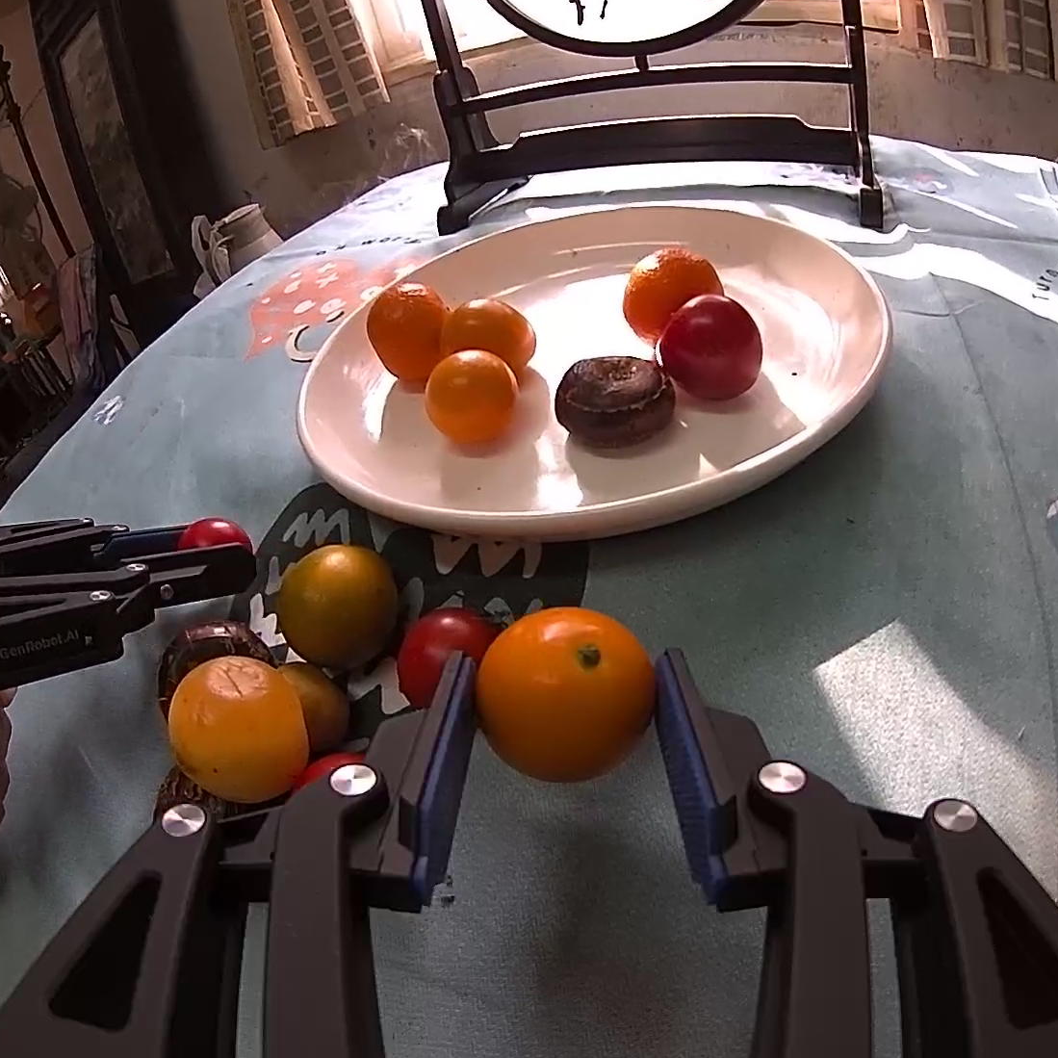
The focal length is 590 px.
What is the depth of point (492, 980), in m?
0.11
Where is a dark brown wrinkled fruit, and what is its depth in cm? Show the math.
Location: (613, 401)
Edges: (554, 402), (675, 402)
Apparent span = 675 − 554 = 121 px
True span ≈ 4.2 cm
Depth = focal length × true span / apparent span = 590 × 4.2 / 121 = 20.5 cm
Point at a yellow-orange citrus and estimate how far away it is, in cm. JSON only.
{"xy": [239, 730], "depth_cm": 11.6}
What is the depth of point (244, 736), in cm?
11.6
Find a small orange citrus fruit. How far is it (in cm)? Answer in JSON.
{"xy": [567, 693], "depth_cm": 10.5}
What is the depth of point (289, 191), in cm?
123.4
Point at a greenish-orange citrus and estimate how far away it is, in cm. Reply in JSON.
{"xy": [337, 605], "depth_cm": 16.0}
